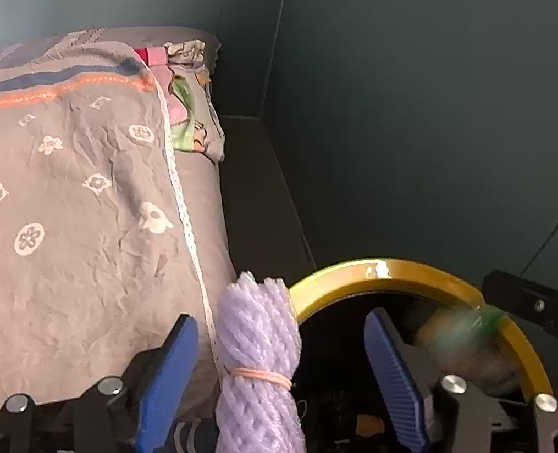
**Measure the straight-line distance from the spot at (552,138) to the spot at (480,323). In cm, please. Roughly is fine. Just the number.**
24

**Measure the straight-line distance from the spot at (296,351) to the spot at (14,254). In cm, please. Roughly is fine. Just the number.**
33

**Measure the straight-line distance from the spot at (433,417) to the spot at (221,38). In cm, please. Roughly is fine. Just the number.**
166

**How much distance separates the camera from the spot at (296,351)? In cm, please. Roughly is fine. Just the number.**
17

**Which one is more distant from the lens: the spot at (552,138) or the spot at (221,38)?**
spot at (221,38)

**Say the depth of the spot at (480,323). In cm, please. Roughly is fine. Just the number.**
26

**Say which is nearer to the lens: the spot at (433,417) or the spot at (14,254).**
spot at (433,417)

